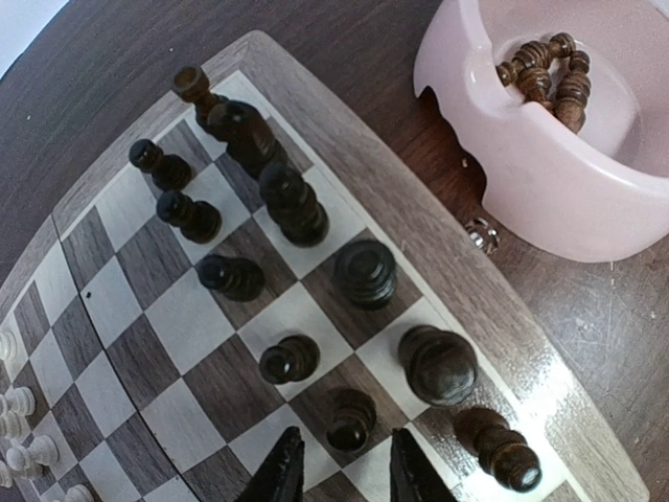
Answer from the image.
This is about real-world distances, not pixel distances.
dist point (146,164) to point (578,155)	14.5 centimeters
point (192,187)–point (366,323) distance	8.6 centimeters
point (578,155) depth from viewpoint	8.9 centimeters
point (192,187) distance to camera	13.1 centimeters
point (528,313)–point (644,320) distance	8.0 centimeters
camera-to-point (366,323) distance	11.5 centimeters
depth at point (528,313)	10.9 centimeters
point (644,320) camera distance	12.2 centimeters
